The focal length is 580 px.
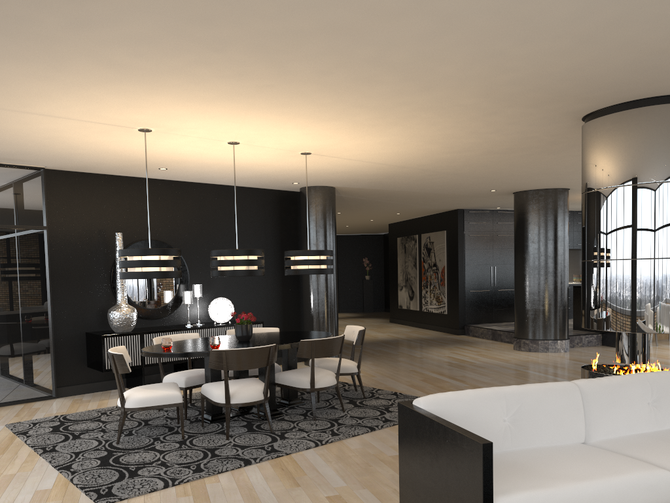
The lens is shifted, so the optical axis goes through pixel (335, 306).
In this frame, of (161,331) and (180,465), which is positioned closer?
(180,465)

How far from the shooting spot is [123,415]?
4.95 m

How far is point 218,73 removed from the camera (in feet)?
12.2

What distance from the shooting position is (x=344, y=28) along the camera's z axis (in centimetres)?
309

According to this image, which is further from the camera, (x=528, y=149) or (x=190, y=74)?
(x=528, y=149)

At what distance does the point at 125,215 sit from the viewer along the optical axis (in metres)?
7.45

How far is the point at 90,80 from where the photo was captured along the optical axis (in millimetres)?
3807

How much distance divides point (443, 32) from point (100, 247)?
546 centimetres

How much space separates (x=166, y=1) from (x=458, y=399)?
241 cm

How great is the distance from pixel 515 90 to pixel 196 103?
238 cm

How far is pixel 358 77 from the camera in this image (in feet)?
12.7

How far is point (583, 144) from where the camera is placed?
198 inches

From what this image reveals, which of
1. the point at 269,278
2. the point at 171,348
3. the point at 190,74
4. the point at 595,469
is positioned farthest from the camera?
the point at 269,278

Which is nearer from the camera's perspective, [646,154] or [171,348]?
[646,154]

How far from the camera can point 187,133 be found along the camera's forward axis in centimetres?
531

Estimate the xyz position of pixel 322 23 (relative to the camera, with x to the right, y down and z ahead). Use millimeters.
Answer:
(-67, -1481, 3019)

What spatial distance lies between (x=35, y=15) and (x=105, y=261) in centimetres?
474

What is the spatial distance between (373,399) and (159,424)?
2.28 m

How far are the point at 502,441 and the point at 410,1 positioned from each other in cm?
224

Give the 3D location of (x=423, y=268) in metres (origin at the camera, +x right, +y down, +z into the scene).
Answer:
(2.15, -0.92, 13.99)

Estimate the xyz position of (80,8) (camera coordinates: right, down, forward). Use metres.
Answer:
(-1.23, -1.44, 2.79)

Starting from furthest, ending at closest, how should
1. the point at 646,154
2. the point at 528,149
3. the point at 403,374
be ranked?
1. the point at 403,374
2. the point at 528,149
3. the point at 646,154

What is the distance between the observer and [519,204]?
9.86 meters
